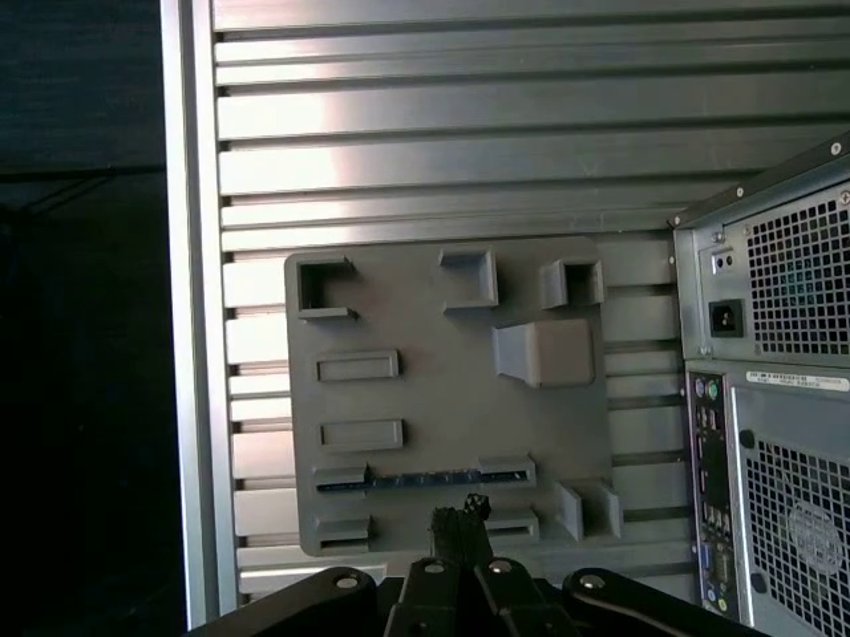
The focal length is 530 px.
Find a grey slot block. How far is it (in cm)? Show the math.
Pixel: (541, 352)
Edges: (541, 321), (546, 387)
Span in pixels = √((546 − 541)² + (387 − 321)²) = 66 px
Physical span ≈ 2.8 cm
Depth = focal length × physical span ÷ span in pixels = 530 × 2.8 ÷ 66 = 22.5 cm
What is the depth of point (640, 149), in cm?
37.8
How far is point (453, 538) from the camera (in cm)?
14.1
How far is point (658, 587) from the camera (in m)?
0.367
